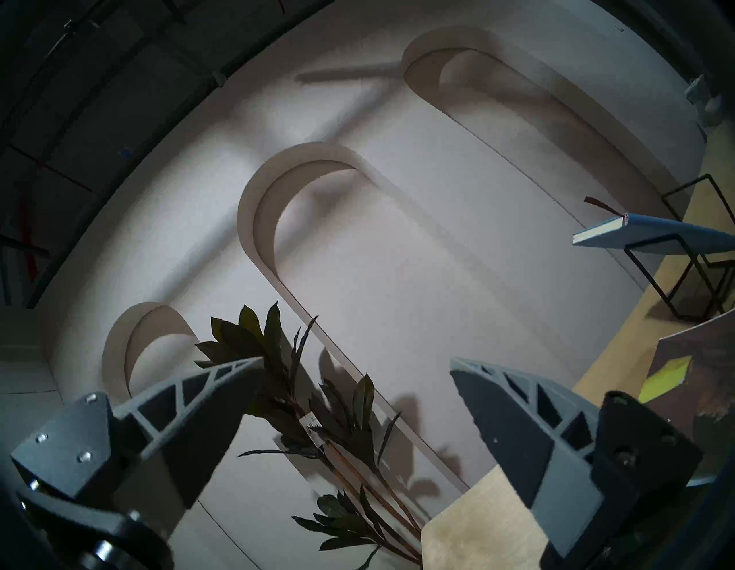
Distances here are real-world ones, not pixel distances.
Euclidean distance point [368, 212] to point [224, 204]: 0.81 m
point [578, 388] z distance from camera: 0.41 m
foreground pick, point [245, 42] vs point [365, 454]: Point [365, 454]
point [368, 212] range from camera: 1.58 m
direct distance point [119, 353]–point [578, 388]: 2.28 m
